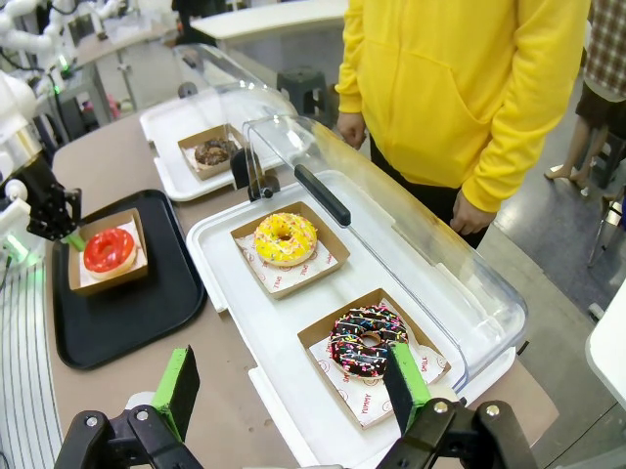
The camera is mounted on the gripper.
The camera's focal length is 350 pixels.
closest between point (275, 411) and point (155, 355) = Point (275, 411)
distance camera to the white display tray @ (285, 392) = 396 mm
deeper object, point (552, 439) vs point (481, 188) = Point (552, 439)
the white display tray @ (285, 392) / point (155, 355) distance = 188 mm
measured depth of point (340, 362) = 389 mm
